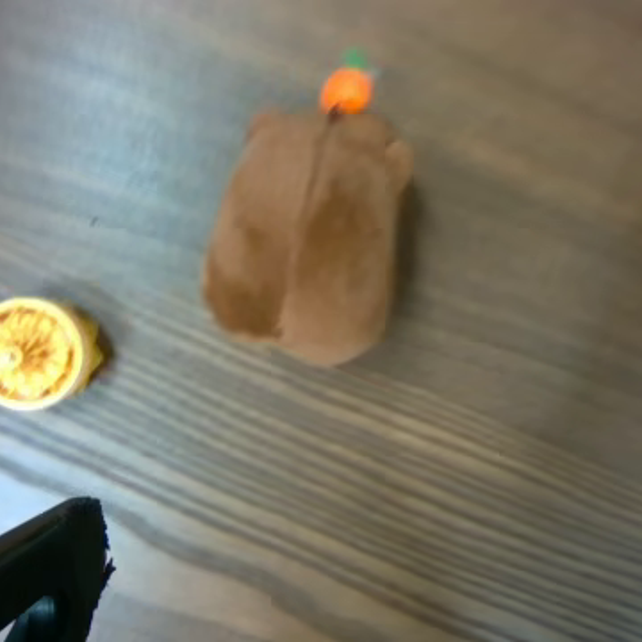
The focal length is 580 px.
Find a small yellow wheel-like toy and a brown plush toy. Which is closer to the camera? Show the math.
Small yellow wheel-like toy: pixel (34, 353), depth ≈ 26.2 cm
Brown plush toy: pixel (300, 259), depth ≈ 20.8 cm
Depths: 20.8 < 26.2
Closer to the camera: brown plush toy
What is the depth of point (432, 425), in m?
0.31
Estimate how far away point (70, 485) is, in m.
0.29
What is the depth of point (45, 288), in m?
0.28
